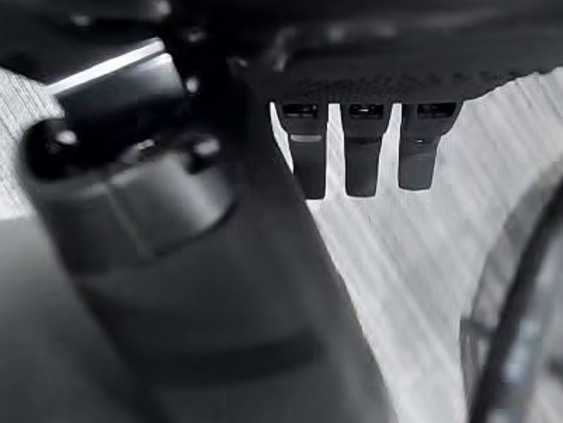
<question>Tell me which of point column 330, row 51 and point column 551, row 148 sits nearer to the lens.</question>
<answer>Point column 330, row 51.</answer>
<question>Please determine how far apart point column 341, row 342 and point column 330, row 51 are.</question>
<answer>4.9 centimeters.</answer>
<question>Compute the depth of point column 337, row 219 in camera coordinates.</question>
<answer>57.4 centimeters.</answer>
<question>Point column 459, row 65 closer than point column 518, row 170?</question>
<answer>Yes.</answer>
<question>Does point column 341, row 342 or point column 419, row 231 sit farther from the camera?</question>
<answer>Point column 419, row 231.</answer>
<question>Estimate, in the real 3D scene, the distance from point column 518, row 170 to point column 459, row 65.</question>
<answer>58.5 centimeters.</answer>
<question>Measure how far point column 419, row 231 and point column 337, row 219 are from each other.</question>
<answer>11.4 centimeters.</answer>
